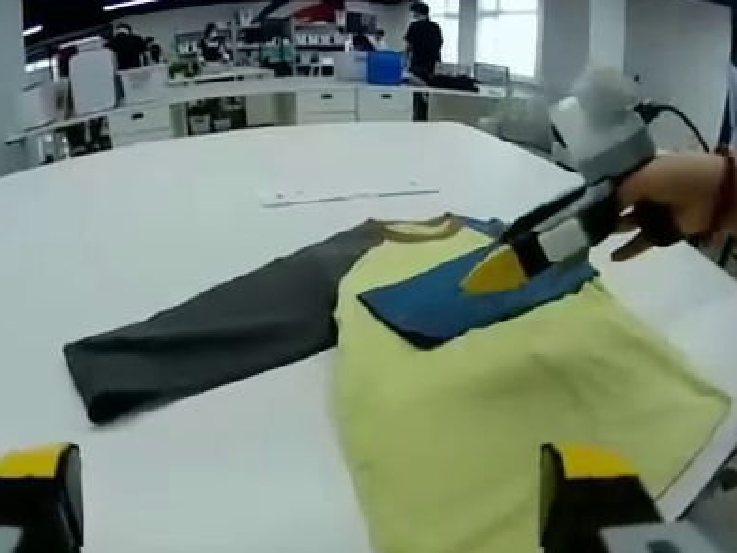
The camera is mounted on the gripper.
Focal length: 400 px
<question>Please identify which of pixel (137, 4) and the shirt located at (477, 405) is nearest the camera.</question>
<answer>shirt located at (477, 405)</answer>
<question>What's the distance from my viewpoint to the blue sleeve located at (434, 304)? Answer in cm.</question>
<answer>37.1</answer>
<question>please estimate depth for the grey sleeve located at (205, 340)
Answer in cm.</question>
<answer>30.2</answer>
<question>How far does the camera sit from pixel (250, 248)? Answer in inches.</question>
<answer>18.0</answer>
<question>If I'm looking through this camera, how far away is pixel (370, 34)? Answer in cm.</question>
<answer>477.1</answer>
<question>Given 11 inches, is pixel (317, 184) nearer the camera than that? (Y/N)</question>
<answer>N.</answer>
